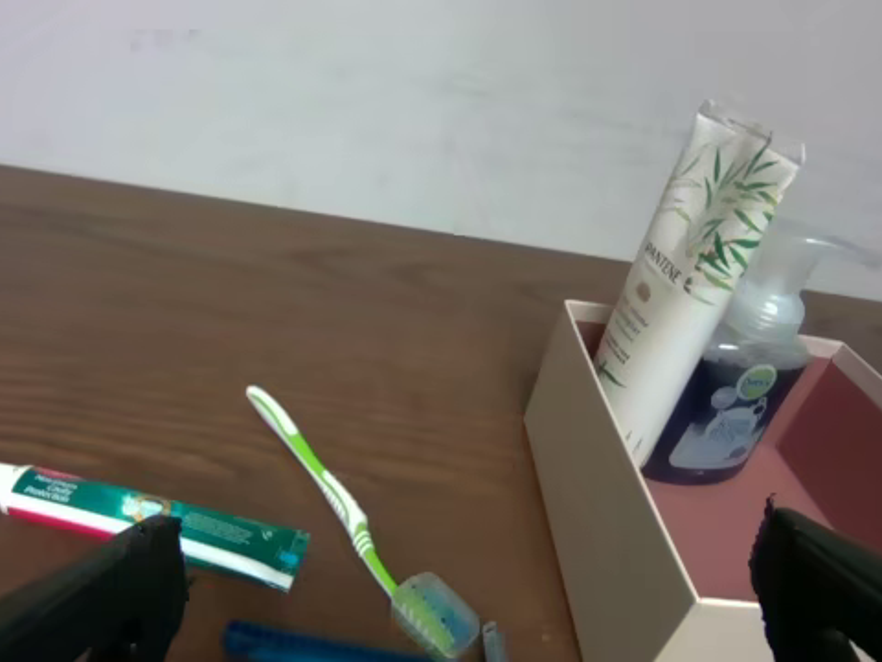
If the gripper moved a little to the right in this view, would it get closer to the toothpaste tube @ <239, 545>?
No

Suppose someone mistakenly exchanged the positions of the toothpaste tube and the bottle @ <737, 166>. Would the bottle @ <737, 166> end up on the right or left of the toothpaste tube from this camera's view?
Left

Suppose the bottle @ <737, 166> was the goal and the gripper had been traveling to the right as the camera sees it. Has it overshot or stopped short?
Stopped short

